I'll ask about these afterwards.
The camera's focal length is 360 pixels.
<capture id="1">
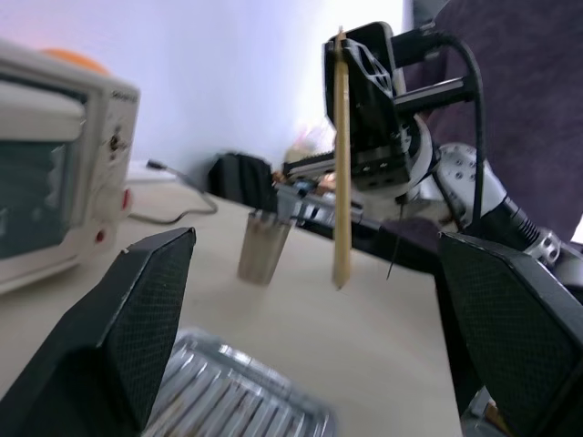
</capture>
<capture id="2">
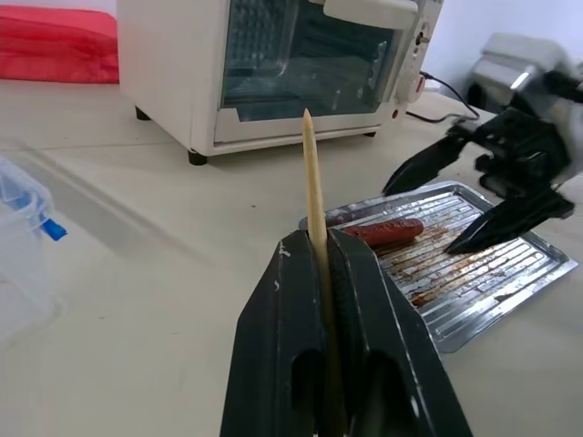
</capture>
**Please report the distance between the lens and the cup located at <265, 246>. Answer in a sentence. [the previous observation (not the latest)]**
That's 442 mm.

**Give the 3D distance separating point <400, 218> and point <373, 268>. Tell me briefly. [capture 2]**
Looks like 260 mm.

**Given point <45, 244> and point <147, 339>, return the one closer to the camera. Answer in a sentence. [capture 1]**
Point <147, 339> sits closer.

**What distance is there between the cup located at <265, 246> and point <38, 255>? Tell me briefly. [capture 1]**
About 233 mm.

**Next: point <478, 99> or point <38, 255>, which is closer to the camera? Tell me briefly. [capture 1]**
Point <478, 99>, it seems.

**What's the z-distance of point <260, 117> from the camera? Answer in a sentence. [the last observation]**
That's 335 mm.

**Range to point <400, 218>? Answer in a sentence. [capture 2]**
The camera is 318 mm from point <400, 218>.

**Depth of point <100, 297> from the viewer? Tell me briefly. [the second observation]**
Estimated at 195 mm.

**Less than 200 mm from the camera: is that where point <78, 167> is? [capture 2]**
no

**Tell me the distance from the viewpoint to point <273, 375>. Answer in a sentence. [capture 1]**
The depth is 276 mm.

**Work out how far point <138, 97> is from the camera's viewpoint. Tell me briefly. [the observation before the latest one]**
About 353 mm.

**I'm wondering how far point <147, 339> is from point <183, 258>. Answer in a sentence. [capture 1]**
My estimate is 27 mm.

